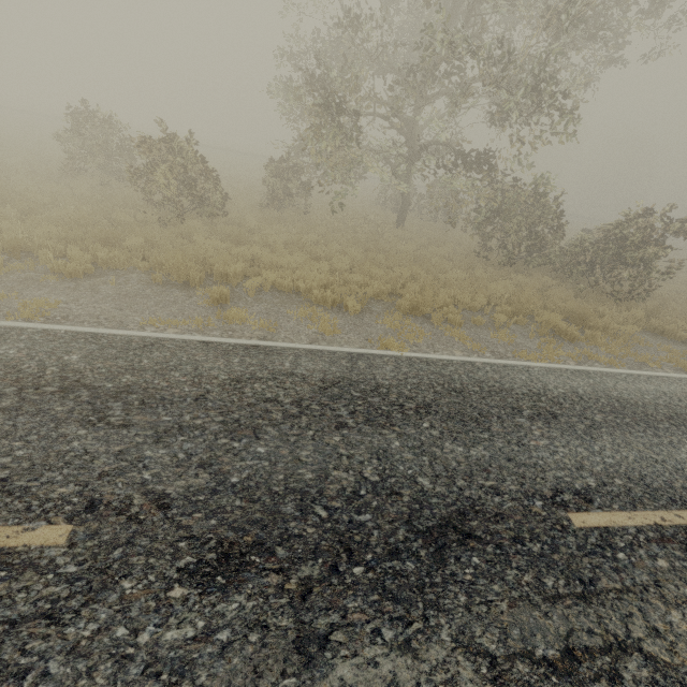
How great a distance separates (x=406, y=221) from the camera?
770 inches

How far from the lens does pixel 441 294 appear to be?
1018cm

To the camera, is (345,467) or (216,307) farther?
(216,307)

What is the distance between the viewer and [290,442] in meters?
4.30

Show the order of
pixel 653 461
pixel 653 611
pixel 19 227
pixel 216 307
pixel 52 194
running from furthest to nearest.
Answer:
pixel 52 194 > pixel 19 227 > pixel 216 307 > pixel 653 461 > pixel 653 611

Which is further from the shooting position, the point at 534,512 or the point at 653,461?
the point at 653,461

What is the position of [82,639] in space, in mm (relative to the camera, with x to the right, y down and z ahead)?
(-1852, 2095, 2434)

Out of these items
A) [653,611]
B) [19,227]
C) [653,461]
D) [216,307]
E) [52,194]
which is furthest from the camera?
[52,194]

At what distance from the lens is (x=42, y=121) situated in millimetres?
32125

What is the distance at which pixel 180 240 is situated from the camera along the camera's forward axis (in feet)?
34.8

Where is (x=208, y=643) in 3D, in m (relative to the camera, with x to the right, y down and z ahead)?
(-0.99, 2.21, 2.53)

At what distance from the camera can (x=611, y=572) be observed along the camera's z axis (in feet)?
11.6

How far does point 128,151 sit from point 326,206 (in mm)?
9739

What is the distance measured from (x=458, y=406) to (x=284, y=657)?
13.3 feet

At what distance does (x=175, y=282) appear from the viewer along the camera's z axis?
8320 mm

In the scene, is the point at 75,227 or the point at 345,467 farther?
the point at 75,227

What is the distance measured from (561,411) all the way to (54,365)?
26.3 ft

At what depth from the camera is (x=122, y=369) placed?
499cm

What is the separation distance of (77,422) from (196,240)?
7.62 metres

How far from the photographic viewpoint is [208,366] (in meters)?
5.41

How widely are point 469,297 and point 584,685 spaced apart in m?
8.47

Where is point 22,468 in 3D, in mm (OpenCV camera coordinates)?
(-3197, 1244, 3416)

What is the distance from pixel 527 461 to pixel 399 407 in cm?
188
